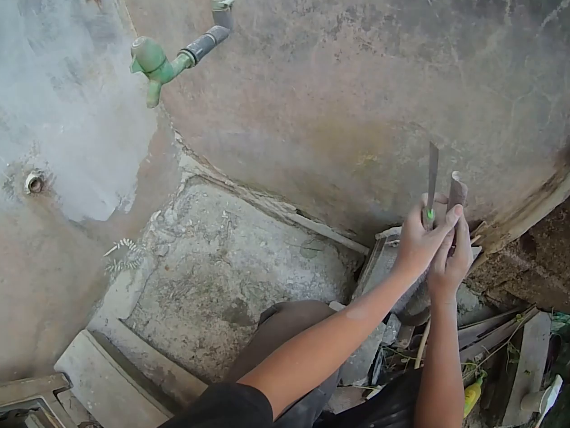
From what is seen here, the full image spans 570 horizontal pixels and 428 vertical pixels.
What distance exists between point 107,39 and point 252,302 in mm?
804

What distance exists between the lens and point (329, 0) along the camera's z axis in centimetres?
29.1

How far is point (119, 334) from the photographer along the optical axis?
71.3 cm

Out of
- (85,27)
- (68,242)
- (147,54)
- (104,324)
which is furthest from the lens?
(104,324)

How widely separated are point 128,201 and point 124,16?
49.4 centimetres

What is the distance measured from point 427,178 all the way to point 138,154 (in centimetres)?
69.7

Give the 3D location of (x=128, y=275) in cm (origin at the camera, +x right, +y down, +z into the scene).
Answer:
(-49.6, 20.9, 77.7)

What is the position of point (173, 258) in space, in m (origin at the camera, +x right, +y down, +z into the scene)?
(-0.366, 0.151, 0.860)

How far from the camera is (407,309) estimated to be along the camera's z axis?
774 millimetres

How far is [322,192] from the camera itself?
70.0 centimetres

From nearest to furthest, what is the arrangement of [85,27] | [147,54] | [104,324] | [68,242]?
[147,54]
[85,27]
[68,242]
[104,324]

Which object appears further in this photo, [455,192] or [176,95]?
[176,95]

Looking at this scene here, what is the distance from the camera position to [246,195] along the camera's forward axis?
2.927 ft

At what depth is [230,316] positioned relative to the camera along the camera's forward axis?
2.625 feet

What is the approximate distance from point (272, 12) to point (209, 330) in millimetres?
823

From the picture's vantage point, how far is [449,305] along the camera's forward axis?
366 mm

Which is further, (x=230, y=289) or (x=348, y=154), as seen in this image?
(x=230, y=289)

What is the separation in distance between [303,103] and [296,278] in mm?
549

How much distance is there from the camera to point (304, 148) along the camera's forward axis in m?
0.592

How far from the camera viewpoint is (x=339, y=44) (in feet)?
1.146

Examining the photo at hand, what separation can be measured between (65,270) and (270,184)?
617 millimetres

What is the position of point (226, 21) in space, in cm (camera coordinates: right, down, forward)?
(-8.1, -31.0, 35.9)

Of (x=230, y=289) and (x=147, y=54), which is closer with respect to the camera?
(x=147, y=54)
